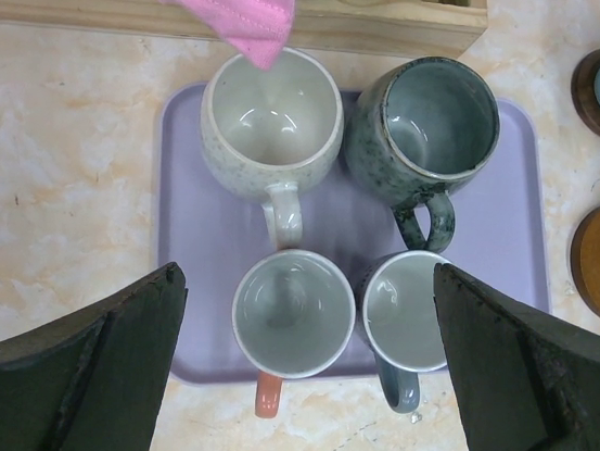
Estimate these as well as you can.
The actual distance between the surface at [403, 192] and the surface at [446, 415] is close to 18 cm.
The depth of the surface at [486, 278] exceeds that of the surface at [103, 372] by 25 cm.
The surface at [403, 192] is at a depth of 28 cm.
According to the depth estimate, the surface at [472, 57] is 37 cm from the camera.
